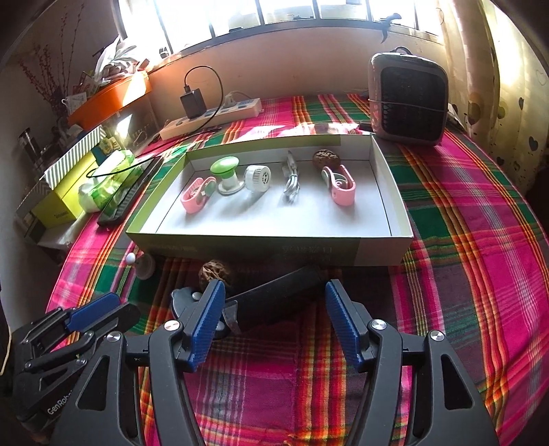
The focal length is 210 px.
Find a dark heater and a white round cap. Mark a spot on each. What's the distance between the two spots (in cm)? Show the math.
Dark heater: pixel (408, 103), depth ~ 19.3 cm
White round cap: pixel (256, 177), depth ~ 20.2 cm
Offset in the image plane ~ 22.1 cm
Depth offset = 20.2 - 19.3 = 0.9 cm
Distance = sqrt(offset in the image plane**2 + depth offset**2) = sqrt(22.1**2 + 0.9**2) = 22.1 cm
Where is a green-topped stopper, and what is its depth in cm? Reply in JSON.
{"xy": [225, 172], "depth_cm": 20.8}
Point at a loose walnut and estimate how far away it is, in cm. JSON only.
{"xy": [214, 271], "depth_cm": 13.4}
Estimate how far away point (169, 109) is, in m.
0.52
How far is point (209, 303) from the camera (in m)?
0.09
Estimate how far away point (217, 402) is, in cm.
10.0
